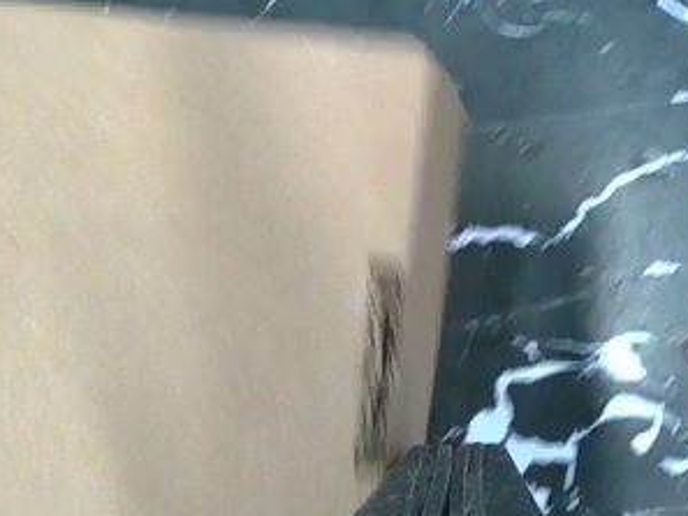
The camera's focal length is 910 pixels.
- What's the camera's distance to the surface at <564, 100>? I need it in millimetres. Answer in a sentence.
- The distance between the lens and the surface at <564, 100> is 177 millimetres.
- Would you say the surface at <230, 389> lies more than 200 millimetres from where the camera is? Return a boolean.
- False
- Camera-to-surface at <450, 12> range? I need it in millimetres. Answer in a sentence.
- The depth at the surface at <450, 12> is 181 millimetres.
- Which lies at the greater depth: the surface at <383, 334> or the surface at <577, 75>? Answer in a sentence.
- When the surface at <383, 334> and the surface at <577, 75> are compared by camera distance, the farther is the surface at <577, 75>.
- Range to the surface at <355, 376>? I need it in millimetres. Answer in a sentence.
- The picture puts the surface at <355, 376> at a depth of 136 millimetres.
